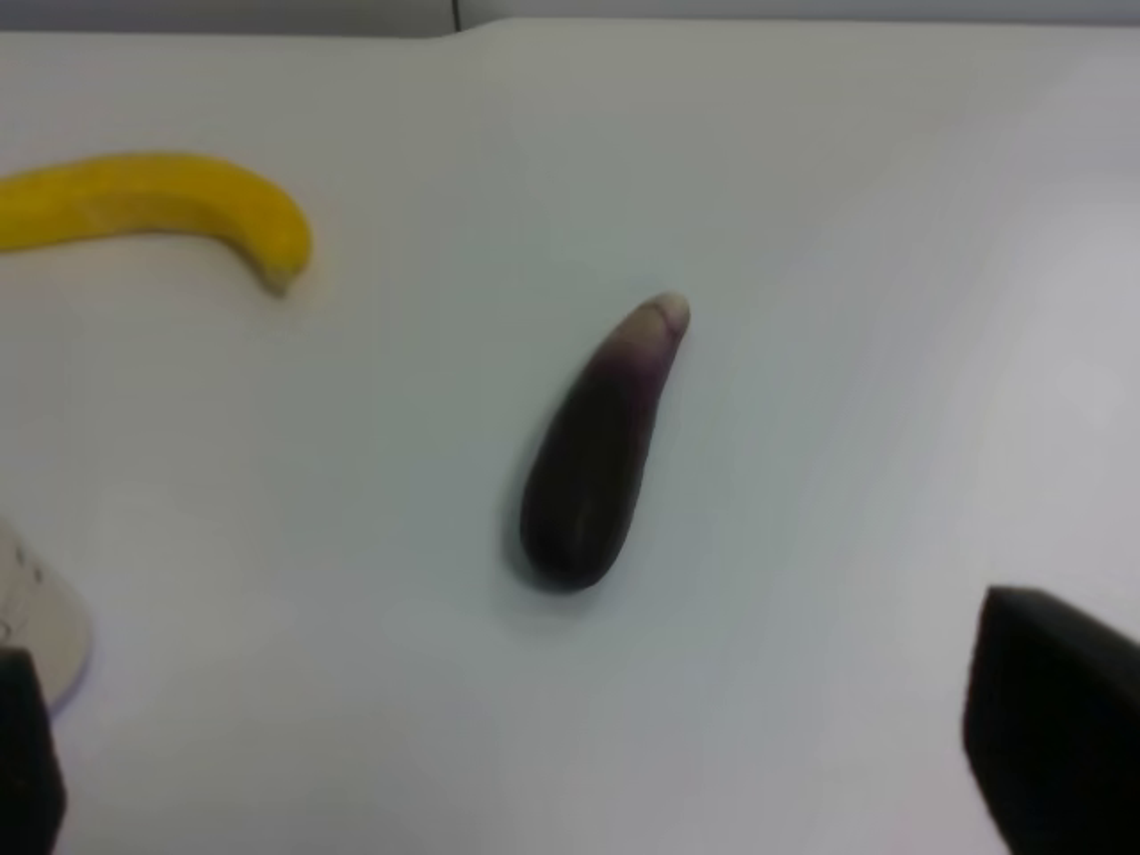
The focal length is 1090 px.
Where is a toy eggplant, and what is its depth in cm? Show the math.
Position in the image: (595, 453)
Edges: (549, 423), (646, 452)
Size in pixels = √((646 - 549)² + (452 - 423)²) = 101 px
True size ≈ 4.0 cm
Depth = focal length × true size / size in pixels = 1090 × 4.0 / 101 = 43.2 cm
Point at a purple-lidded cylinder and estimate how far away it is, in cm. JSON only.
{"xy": [36, 622], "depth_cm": 35.3}
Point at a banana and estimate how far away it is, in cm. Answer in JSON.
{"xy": [161, 202], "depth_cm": 50.8}
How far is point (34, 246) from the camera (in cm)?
51.1
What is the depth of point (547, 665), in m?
0.394
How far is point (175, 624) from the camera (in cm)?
40.4
